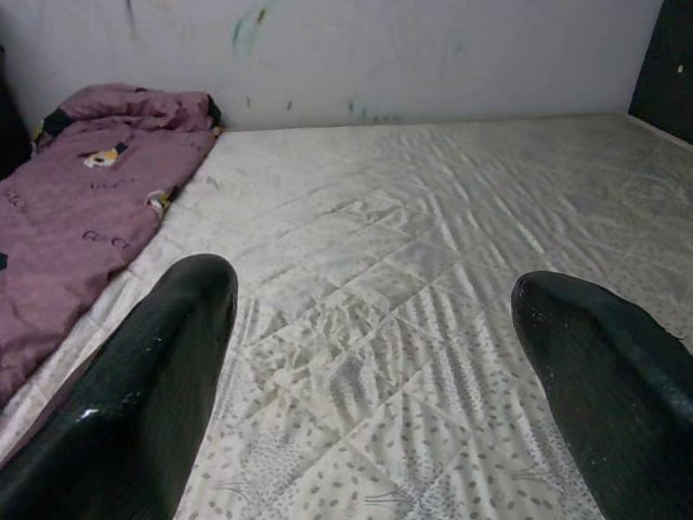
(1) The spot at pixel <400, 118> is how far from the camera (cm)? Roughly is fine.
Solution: 130
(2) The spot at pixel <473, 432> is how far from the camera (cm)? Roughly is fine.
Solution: 47
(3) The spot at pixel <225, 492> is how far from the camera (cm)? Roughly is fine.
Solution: 43
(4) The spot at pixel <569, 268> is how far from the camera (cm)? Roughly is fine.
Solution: 70
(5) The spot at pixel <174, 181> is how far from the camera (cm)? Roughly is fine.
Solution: 96
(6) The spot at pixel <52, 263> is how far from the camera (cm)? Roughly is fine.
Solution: 71
